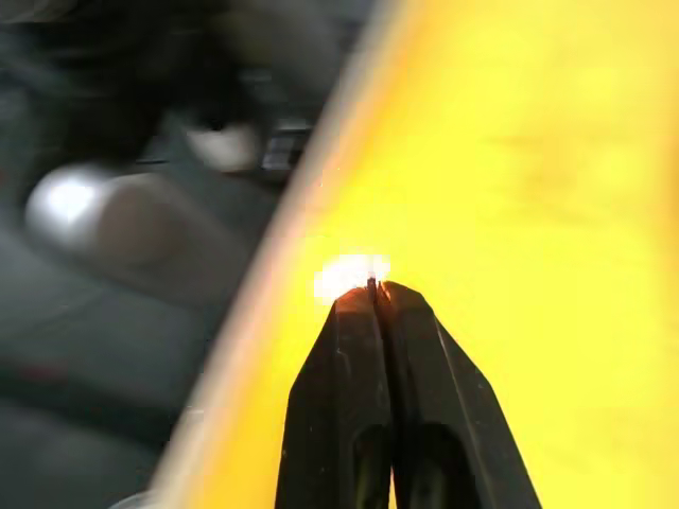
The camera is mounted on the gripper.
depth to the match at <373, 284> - 9.2 centimetres
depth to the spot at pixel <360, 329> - 7.5 centimetres
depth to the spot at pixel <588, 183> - 18.2 centimetres
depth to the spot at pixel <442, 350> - 7.0 centimetres
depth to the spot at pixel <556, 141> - 18.3 centimetres
